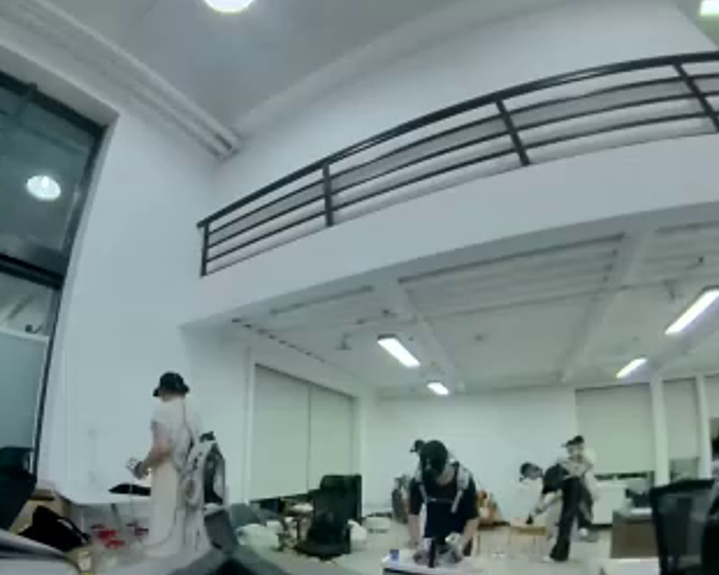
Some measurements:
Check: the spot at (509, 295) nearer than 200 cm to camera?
no
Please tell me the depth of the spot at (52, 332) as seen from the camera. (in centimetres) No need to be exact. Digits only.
215
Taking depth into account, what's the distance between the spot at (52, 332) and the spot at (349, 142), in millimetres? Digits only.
3152
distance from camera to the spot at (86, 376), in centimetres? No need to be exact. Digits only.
211
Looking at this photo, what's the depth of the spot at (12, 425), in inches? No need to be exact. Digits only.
64
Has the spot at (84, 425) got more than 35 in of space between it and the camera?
yes
